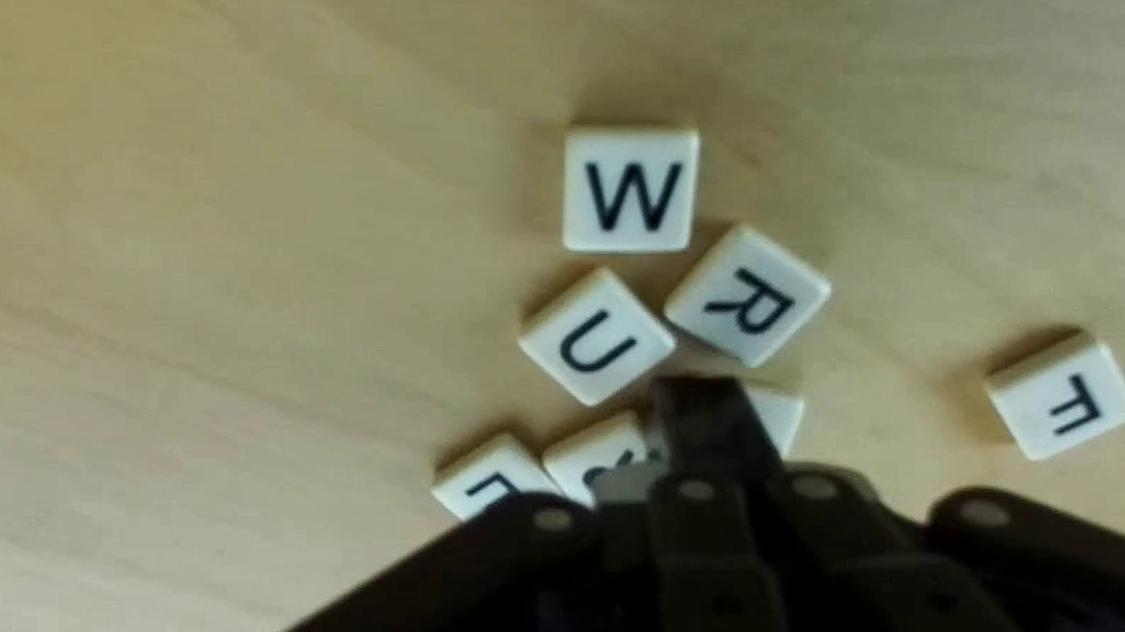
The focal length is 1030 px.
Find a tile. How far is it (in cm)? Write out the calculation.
Pixel: (630, 165)
Endpoints: (564, 188), (694, 190)
Apparent span = √((694 − 564)² + (190 − 188)²) = 130 px
True span ≈ 1.8 cm
Depth = focal length × true span ÷ apparent span = 1030 × 1.8 ÷ 130 = 14.3 cm
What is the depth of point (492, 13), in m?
0.138
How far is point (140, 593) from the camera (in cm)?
20.4
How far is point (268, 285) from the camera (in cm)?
16.3
